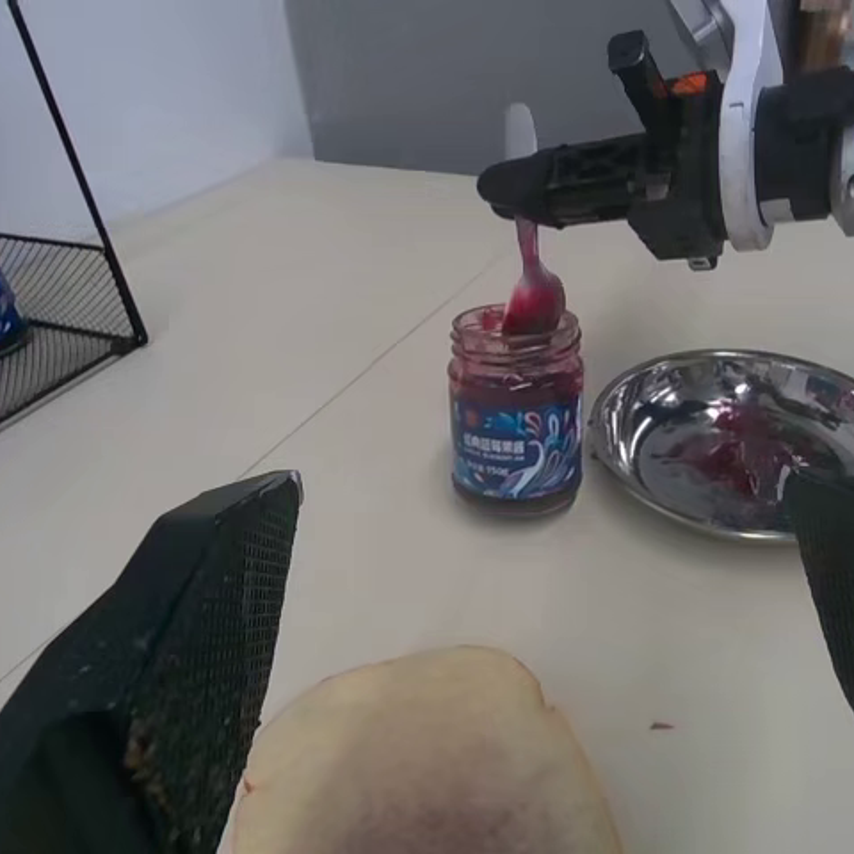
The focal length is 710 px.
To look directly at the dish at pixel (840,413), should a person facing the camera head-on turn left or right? Left
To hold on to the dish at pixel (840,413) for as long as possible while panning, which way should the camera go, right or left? Right
